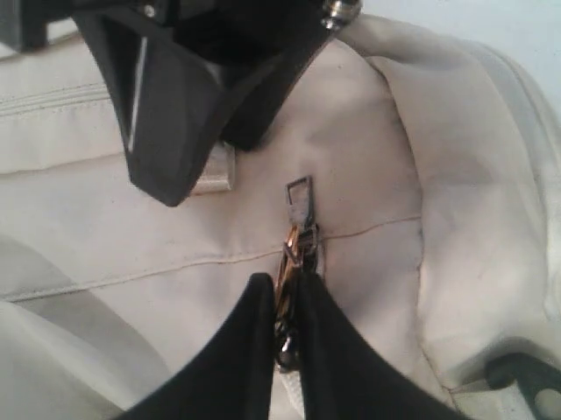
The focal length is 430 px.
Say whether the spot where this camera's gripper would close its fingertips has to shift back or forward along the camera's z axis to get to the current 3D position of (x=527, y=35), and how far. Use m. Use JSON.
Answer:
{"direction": "forward", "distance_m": 0.146}

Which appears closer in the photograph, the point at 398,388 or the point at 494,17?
the point at 398,388

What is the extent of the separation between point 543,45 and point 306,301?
25.2cm

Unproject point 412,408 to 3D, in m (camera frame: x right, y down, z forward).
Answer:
(0.019, 0.030, 0.061)

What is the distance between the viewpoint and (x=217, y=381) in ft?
0.227

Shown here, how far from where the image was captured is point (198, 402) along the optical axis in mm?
63

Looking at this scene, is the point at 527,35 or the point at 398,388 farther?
the point at 527,35

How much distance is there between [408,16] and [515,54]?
0.227 feet

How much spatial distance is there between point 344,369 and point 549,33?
27.5 cm

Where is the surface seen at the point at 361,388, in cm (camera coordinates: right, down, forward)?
(1.3, 3.0, 6.7)

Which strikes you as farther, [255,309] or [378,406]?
[255,309]

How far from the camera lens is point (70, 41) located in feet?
0.863

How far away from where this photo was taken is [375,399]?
63mm

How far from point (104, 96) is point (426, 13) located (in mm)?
206

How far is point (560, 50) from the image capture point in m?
0.262

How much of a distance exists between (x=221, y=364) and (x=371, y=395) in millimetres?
26

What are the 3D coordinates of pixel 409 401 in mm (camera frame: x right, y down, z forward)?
(19, 31, 63)

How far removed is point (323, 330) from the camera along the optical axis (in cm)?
8.6

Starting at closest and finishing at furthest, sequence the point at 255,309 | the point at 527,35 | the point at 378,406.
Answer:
the point at 378,406
the point at 255,309
the point at 527,35

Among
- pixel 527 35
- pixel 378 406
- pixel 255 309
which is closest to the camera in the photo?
pixel 378 406

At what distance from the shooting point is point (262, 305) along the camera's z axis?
0.097 m

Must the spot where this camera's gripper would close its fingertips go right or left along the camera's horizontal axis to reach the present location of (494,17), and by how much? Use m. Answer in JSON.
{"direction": "right", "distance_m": 0.132}

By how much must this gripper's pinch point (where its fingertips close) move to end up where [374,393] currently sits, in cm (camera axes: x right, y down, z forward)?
(1.3, -0.1, -5.4)

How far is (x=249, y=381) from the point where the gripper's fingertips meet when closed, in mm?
49

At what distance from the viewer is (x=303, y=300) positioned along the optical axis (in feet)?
0.326

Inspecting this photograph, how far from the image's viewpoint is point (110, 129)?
0.246m
